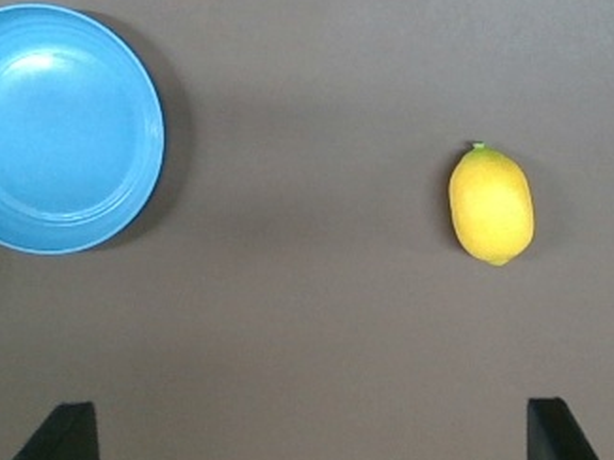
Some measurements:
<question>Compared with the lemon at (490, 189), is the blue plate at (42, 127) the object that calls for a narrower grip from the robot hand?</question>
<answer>No</answer>
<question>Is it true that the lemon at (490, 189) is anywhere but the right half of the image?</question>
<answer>No</answer>
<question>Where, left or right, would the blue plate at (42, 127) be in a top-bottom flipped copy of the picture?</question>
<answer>Left</answer>
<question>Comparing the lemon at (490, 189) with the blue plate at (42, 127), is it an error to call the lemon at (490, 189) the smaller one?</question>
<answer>No</answer>
